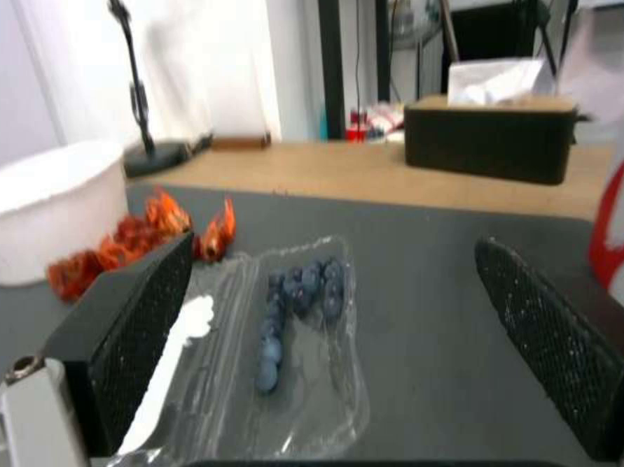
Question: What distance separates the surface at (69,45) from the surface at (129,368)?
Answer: Roughly 121.6 centimetres.

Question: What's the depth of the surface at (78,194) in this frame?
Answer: 43.1 centimetres or so.

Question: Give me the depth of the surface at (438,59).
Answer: Around 236.1 centimetres.

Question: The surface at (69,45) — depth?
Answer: About 98.3 centimetres.

